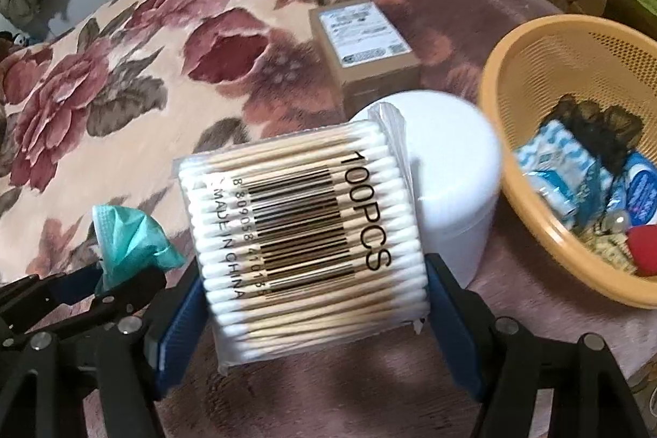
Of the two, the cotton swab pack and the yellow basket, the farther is the yellow basket.
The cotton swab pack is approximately 6.9 cm in width.
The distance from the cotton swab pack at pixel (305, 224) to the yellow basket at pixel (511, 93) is 24.6 cm.
